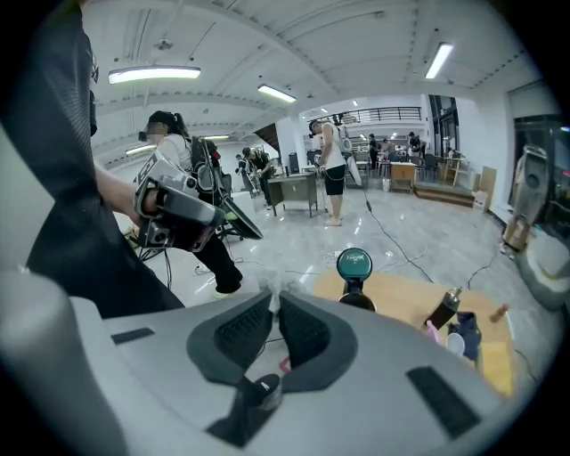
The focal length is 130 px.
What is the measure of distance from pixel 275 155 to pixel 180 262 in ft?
16.288

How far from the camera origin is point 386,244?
1.339m

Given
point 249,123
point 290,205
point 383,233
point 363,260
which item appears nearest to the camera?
point 363,260

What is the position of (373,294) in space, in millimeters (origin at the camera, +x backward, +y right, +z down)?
(-457, 386, 275)

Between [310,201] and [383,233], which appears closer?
[383,233]

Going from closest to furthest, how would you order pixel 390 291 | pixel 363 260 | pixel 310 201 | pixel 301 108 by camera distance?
1. pixel 363 260
2. pixel 390 291
3. pixel 310 201
4. pixel 301 108

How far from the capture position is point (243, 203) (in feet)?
8.359

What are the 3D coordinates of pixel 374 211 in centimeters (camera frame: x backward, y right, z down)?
(-210.5, 168.2, -29.5)

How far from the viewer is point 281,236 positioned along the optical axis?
2.000 metres

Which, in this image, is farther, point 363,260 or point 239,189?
point 239,189

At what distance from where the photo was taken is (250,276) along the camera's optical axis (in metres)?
1.363

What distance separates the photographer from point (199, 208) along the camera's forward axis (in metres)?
0.153

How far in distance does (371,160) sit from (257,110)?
3.804m

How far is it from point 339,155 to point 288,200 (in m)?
1.451

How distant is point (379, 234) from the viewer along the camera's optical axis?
1527mm

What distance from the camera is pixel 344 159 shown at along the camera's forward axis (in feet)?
5.152

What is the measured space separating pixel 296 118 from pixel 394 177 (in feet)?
11.251

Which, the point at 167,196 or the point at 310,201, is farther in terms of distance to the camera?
the point at 310,201

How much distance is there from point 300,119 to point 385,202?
12.101 feet

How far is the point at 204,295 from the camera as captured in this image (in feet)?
3.787

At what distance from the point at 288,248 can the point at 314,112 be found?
15.602 ft

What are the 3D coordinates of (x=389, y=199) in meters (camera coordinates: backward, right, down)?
(-2.446, 2.403, -0.617)

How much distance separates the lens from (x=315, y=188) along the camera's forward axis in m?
2.431
